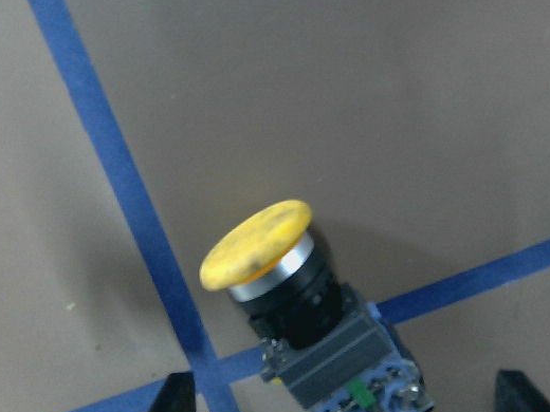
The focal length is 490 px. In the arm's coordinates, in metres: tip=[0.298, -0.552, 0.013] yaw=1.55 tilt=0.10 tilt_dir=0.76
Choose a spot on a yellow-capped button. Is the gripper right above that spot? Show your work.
Yellow-capped button: pixel (251, 249)
Where the gripper would land: (347, 377)
Error right in the image ≈ -0.029 m
Error up in the image ≈ 0.049 m
Image right, in the arm's axes = (cos(yaw), sin(yaw)) = (cos(1.55), sin(1.55)) = (0.021, 1.000)
Image up, in the arm's axes = (-sin(yaw), cos(yaw)) = (-1.000, 0.021)
Move = error right * image right + error up * image up = -0.029 * (0.021, 1.000) + 0.049 * (-1.000, 0.021) = (-0.050, -0.028) m
Goal = tip + move = (0.298, -0.552) + (-0.050, -0.028) = (0.248, -0.580) m
Length of the move = sqrt((-0.050)^2 + (-0.028)^2) = 0.057 m
Lined up (within 0.02 m)? 0.057 >= 0.02, so no
